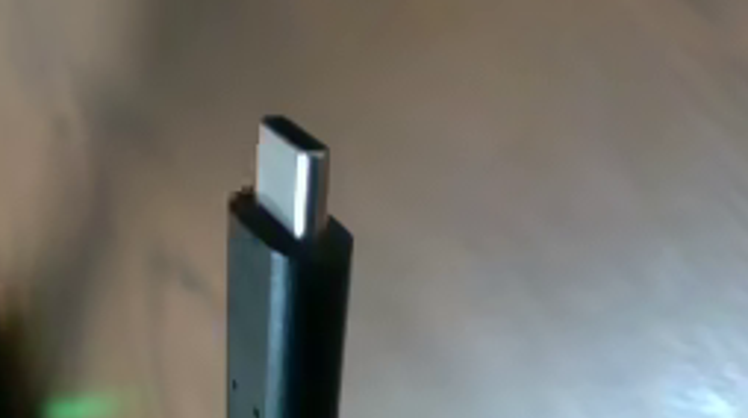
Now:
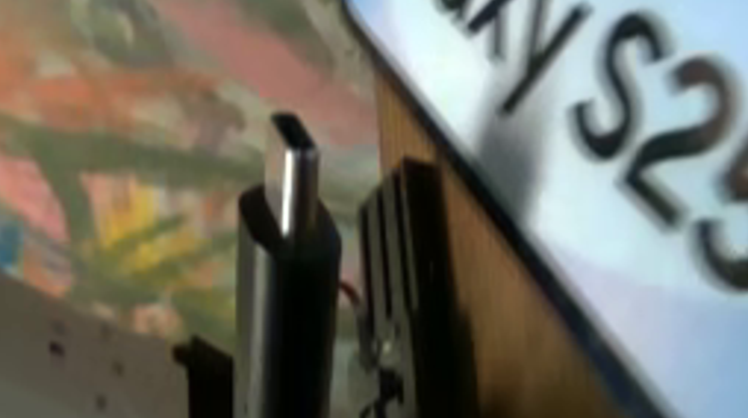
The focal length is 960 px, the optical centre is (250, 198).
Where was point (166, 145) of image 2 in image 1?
out of view
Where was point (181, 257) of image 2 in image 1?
out of view
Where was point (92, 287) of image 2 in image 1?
out of view
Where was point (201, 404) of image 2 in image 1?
out of view
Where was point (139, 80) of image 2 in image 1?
out of view
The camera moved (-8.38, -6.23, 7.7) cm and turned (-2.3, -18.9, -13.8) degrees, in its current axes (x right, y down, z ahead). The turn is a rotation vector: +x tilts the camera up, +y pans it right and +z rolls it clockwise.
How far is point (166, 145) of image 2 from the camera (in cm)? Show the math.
Match in image 1: out of view, so can't triangulate
Estimated depth ≈ 116.2 cm
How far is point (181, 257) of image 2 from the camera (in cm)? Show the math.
Match in image 1: out of view, so can't triangulate
Estimated depth ≈ 136.2 cm
